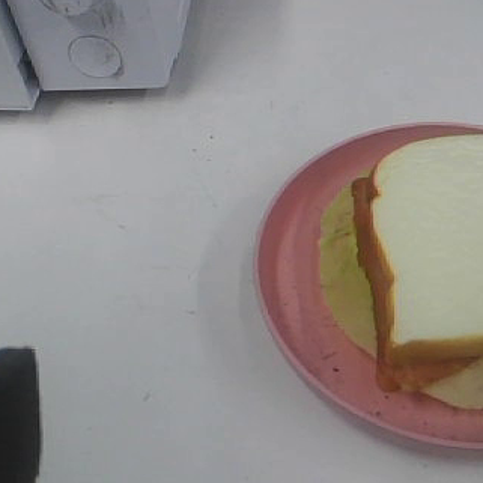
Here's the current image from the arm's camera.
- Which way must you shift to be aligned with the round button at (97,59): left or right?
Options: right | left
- left
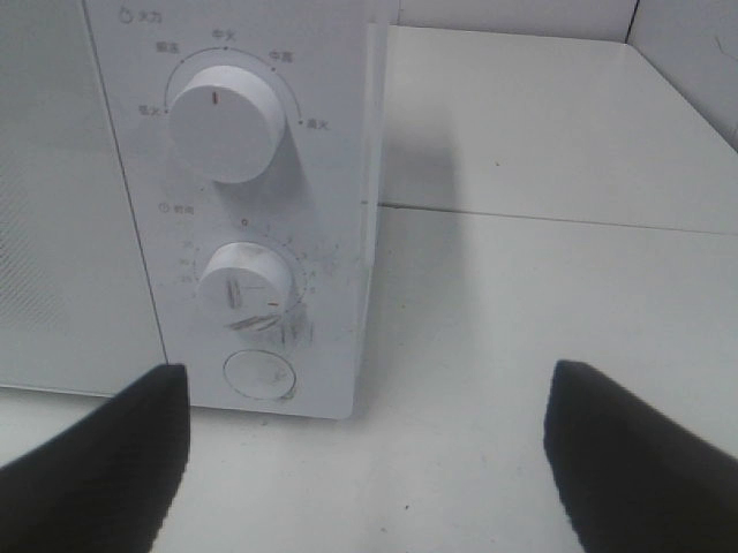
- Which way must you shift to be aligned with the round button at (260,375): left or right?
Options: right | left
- left
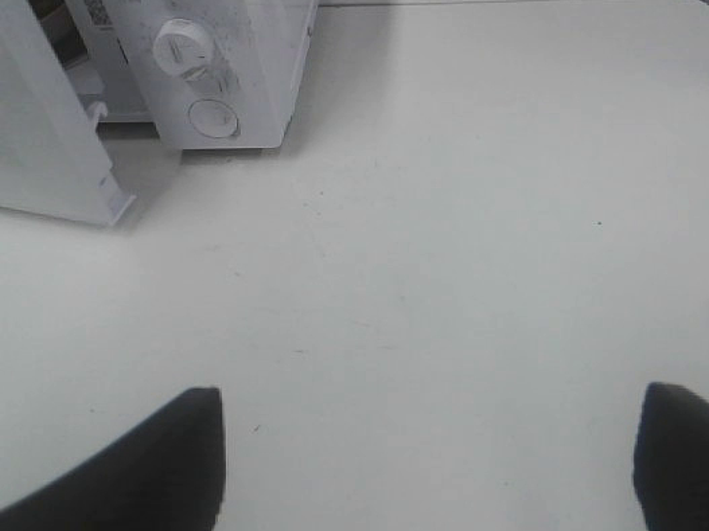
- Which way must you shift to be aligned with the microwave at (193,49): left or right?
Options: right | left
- left
